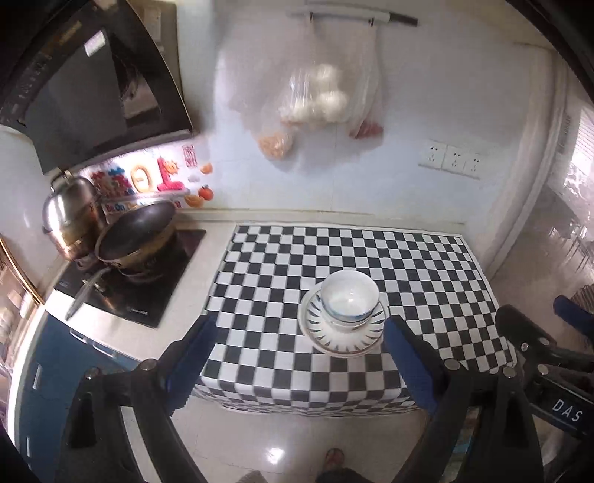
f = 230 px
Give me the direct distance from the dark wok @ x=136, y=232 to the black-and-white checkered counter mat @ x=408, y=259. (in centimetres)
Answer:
approx. 85.2 cm
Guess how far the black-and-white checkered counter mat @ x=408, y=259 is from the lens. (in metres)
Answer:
approx. 0.606 m
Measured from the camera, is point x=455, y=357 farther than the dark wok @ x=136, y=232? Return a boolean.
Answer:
false
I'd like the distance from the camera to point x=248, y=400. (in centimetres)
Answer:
approx. 39.2 cm
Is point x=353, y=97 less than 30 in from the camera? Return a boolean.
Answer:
true
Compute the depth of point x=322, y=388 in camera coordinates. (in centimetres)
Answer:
approx. 36.8 cm
